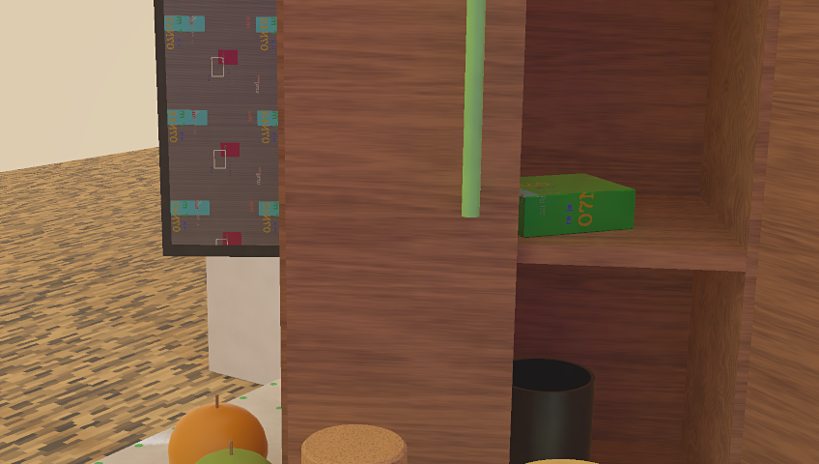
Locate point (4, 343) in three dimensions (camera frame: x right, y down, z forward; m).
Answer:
(-1.174, 0.323, 3.212)

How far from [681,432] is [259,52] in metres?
0.50

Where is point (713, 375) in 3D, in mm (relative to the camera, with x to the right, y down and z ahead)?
(219, 104, 801)

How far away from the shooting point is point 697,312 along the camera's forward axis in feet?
2.87

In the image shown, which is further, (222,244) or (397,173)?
(222,244)

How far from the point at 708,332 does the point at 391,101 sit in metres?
0.31

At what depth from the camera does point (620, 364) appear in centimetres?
92.4

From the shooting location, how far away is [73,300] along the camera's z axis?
3.65m

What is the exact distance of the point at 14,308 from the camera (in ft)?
11.63

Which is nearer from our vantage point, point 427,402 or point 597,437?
point 427,402

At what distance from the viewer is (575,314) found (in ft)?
3.01

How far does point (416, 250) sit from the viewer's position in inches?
27.84

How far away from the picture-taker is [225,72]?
1.02 metres

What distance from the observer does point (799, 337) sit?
26.74 inches

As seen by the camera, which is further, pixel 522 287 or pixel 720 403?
pixel 522 287

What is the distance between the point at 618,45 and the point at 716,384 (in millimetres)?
271

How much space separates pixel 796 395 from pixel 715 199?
0.598 feet
